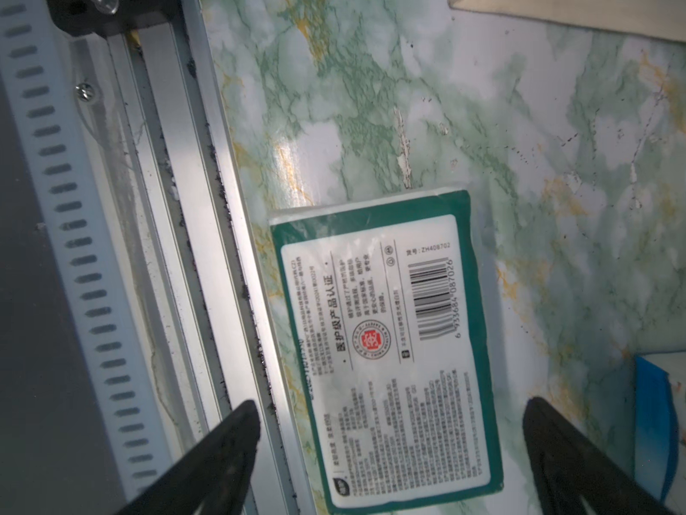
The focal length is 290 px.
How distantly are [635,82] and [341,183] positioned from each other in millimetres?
188

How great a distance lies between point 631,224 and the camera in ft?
0.511

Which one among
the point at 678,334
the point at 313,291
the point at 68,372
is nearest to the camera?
the point at 313,291

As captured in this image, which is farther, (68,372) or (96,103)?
(68,372)

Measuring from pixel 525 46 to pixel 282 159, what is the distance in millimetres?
159

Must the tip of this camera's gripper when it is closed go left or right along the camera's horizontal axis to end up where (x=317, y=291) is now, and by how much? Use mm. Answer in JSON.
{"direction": "left", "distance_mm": 25}

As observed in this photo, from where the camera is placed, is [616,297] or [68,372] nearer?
[616,297]

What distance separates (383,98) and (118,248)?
0.619 ft

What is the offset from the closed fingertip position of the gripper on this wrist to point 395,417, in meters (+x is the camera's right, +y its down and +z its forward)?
(0.012, 0.023, 0.044)

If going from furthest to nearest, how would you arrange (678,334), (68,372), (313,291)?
(68,372) > (678,334) > (313,291)

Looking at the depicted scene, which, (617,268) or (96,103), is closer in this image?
(617,268)

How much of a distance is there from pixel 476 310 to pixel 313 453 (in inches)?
5.92

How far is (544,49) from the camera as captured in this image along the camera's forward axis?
0.154 m

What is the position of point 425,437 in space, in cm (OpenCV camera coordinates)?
(4.1, 8.2, 13.7)

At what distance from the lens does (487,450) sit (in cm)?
13.4

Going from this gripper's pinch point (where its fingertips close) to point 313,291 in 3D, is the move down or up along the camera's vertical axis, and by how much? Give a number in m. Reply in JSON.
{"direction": "up", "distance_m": 0.034}

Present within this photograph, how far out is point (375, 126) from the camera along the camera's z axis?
0.568ft

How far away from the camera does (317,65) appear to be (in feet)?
0.571

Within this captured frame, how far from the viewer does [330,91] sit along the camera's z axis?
0.573ft

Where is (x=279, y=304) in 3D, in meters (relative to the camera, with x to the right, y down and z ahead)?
(-0.039, 0.028, 0.196)

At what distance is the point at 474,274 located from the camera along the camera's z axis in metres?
0.127

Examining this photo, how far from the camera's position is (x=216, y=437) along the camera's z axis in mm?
80

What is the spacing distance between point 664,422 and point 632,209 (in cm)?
11.7

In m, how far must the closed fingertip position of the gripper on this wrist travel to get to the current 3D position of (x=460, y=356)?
0.055

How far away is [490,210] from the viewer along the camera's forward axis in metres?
0.168

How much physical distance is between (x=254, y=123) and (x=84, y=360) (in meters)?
0.183

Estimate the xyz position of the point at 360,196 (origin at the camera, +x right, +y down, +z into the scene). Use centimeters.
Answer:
(1.2, -3.6, 18.0)
